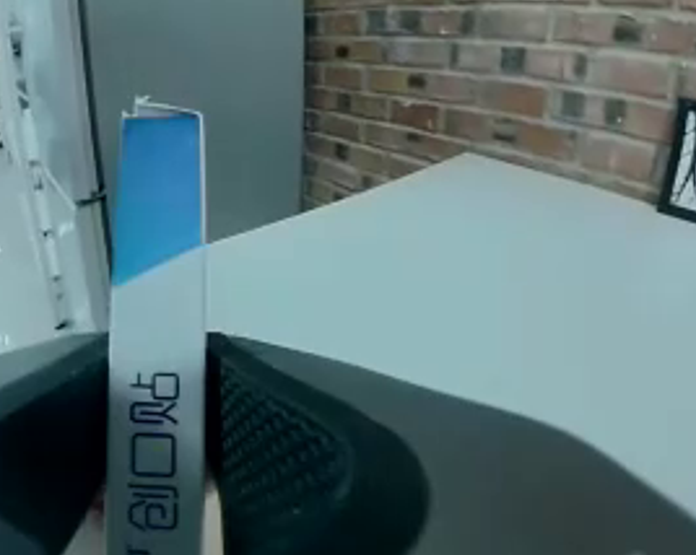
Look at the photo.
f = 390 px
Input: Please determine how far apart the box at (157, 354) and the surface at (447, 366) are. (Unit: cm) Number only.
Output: 24.8
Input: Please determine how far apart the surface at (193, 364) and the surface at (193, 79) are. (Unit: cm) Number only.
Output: 66.6
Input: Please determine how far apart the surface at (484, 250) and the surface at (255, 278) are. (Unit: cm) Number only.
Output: 24.5
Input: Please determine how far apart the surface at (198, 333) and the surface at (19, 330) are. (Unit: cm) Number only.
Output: 143.2
